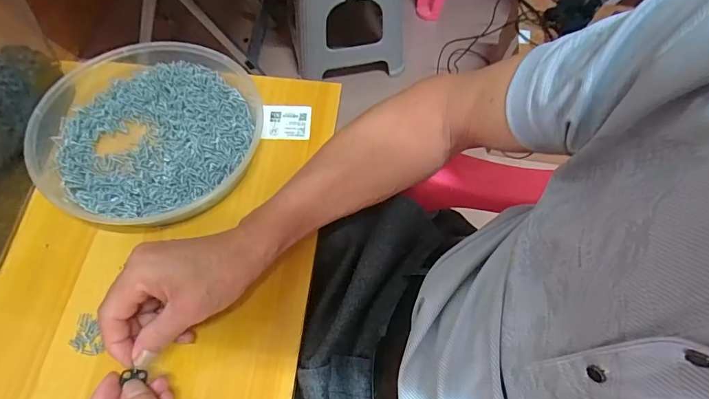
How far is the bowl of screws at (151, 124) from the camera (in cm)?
42.6
